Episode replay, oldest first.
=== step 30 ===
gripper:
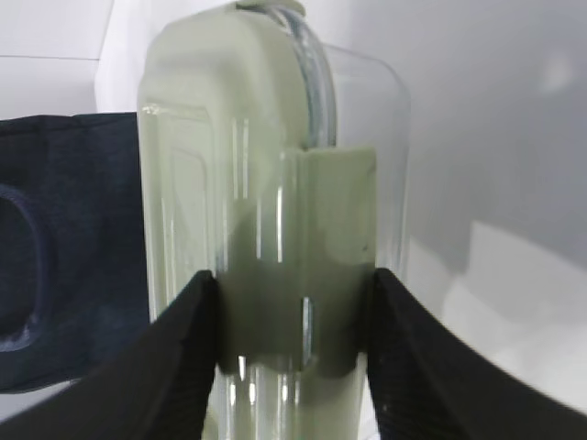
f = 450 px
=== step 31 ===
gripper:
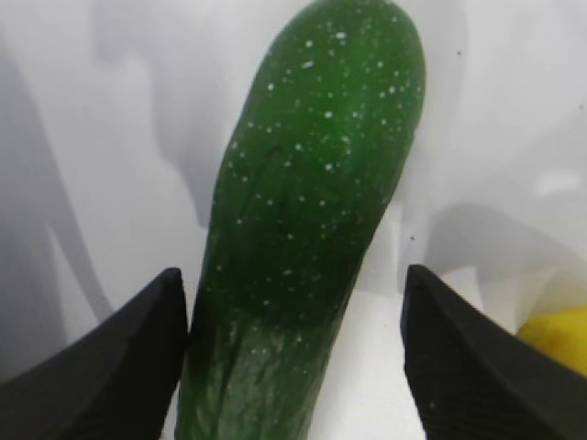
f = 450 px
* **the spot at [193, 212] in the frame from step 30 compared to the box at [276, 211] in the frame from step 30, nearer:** the box at [276, 211] in the frame from step 30
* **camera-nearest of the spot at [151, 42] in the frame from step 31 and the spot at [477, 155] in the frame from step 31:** the spot at [477, 155] in the frame from step 31
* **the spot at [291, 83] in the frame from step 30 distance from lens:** 8.8 cm
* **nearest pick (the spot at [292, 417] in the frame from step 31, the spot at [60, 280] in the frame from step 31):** the spot at [292, 417] in the frame from step 31
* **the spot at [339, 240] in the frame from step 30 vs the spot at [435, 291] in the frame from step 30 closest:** the spot at [339, 240] in the frame from step 30
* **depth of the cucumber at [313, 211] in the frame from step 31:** 9.5 cm
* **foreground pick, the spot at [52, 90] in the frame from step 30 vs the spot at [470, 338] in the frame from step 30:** the spot at [470, 338] in the frame from step 30
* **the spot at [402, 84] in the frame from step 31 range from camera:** 9.4 cm
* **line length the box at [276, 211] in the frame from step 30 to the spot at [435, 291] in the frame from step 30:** 9.0 cm
